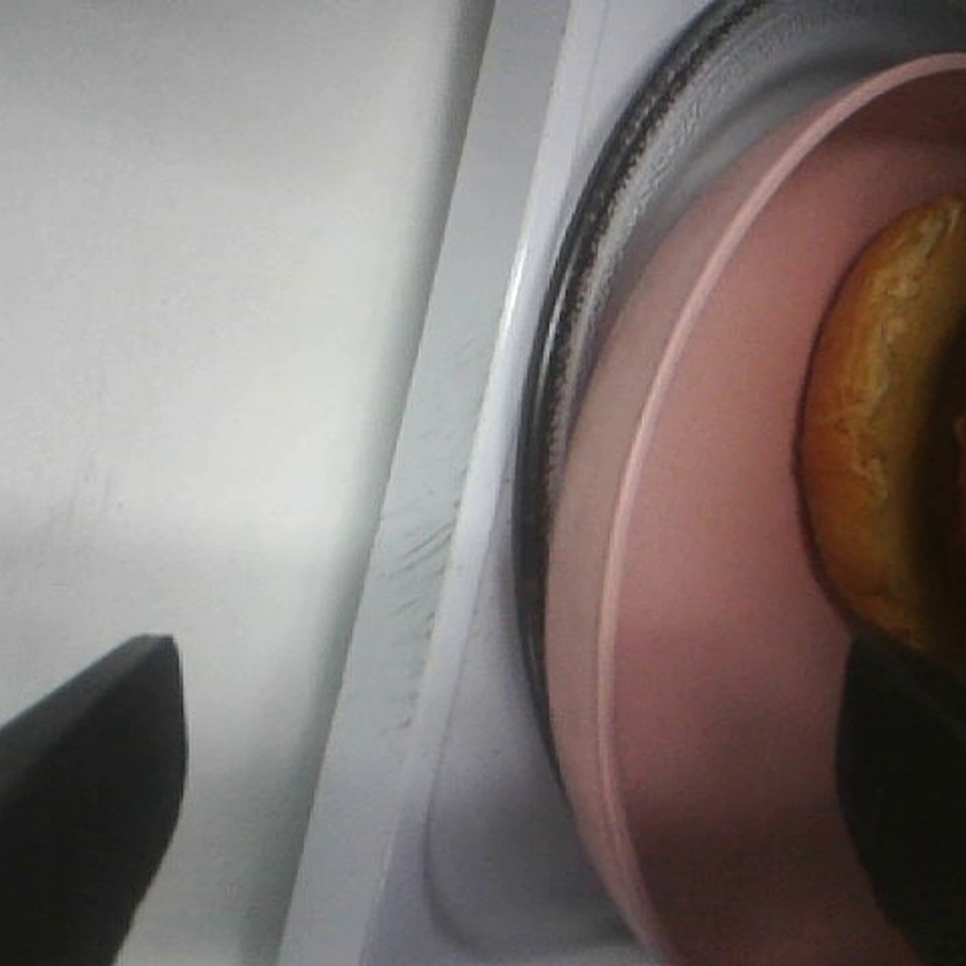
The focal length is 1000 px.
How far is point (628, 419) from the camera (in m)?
0.15
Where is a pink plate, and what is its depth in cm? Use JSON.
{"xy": [699, 642], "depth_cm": 21.2}
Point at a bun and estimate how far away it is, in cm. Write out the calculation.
Location: (894, 323)
Edges: (866, 619), (953, 197)
Apparent size = √((953 - 866)² + (619 - 197)²) = 431 px
Actual size ≈ 9.1 cm
Depth = focal length · actual size / apparent size = 1000 · 9.1 / 431 = 21.1 cm
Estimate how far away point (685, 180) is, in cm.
19.9
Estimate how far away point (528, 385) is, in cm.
18.1
